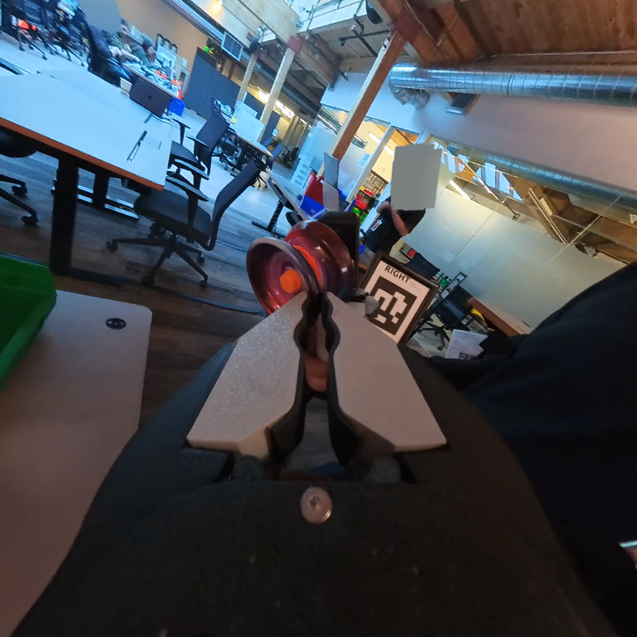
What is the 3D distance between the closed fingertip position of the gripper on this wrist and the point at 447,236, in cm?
422.3

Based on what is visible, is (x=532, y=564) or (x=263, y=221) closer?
(x=532, y=564)

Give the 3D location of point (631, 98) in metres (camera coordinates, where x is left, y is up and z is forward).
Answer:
(-2.142, 1.503, 1.827)

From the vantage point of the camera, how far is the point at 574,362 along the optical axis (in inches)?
10.25

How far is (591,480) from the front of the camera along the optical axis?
0.205 meters

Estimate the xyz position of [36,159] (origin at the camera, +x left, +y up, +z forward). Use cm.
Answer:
(242.1, 136.8, 229.8)

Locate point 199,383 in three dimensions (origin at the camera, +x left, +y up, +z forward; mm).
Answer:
(35, -19, 80)

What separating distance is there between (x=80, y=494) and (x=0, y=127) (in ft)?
5.055

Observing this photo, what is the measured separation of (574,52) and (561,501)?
478.8 cm

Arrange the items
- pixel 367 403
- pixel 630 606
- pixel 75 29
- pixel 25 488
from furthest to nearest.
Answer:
pixel 75 29 → pixel 25 488 → pixel 630 606 → pixel 367 403

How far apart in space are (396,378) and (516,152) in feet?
14.601

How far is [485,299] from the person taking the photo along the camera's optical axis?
323.7 centimetres

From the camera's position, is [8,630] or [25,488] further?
[25,488]

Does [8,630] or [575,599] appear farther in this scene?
[8,630]

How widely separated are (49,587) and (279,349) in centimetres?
6.7

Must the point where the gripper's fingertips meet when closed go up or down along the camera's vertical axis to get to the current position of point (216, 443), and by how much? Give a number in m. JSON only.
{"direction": "down", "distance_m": 0.045}

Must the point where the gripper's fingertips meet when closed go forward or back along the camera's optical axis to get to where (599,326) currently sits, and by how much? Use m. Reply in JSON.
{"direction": "forward", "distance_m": 0.115}

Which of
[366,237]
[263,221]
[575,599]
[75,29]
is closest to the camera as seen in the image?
[575,599]

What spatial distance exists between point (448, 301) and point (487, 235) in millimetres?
1036

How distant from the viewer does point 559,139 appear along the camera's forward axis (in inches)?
114.32

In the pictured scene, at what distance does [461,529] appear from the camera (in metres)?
0.047

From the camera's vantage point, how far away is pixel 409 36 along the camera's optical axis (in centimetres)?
337.3

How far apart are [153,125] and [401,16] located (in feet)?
10.709

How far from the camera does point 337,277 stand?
146mm

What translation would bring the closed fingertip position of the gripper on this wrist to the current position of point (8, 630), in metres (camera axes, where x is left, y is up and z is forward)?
(0.291, -0.308, 0.099)

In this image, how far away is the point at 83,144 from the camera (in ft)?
4.044

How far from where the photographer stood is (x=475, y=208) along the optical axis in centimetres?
354.1
